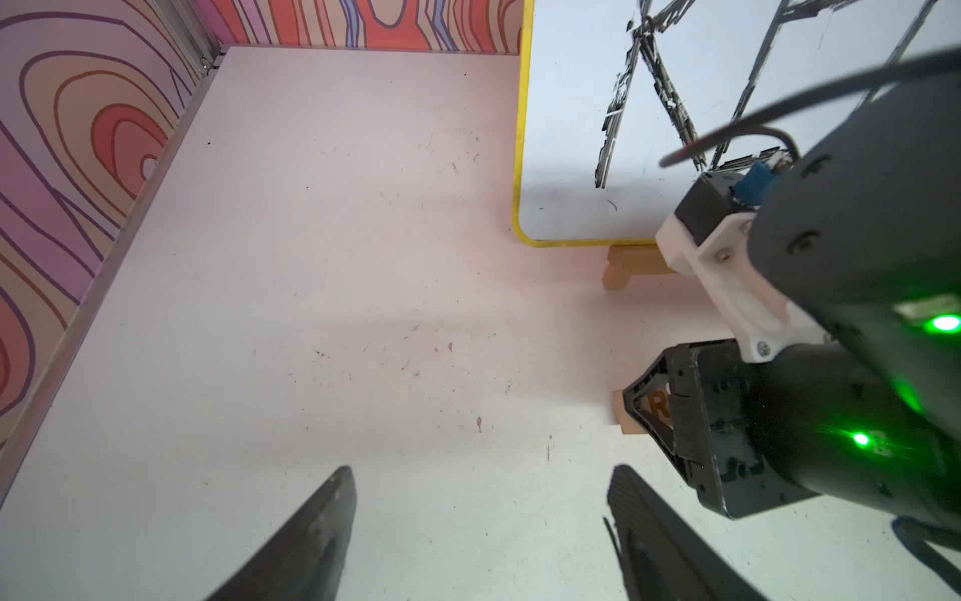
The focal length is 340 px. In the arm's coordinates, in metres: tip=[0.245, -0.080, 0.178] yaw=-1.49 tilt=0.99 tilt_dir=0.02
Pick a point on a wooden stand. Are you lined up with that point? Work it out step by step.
Wooden stand: pixel (628, 259)
Going straight down, the gripper lands at: (462, 495)
Gap right in the picture ≈ 0.128 m
Gap up in the picture ≈ 0.155 m
Picture right, in the arm's axes = (cos(yaw), sin(yaw)) = (cos(-1.49), sin(-1.49)) = (0.081, -0.997)
Picture up, in the arm's axes = (-sin(yaw), cos(yaw)) = (0.997, 0.081)
Move = gap right * picture right + gap up * picture up = 0.128 * (0.081, -0.997) + 0.155 * (0.997, 0.081) = (0.165, -0.115) m
Target = tip + move = (0.245, -0.080) + (0.165, -0.115) = (0.410, -0.195) m
Distance to move = sqrt(0.165^2 + (-0.115)^2) = 0.201 m
Lined up (within 0.02 m)? 0.201 >= 0.02, so no
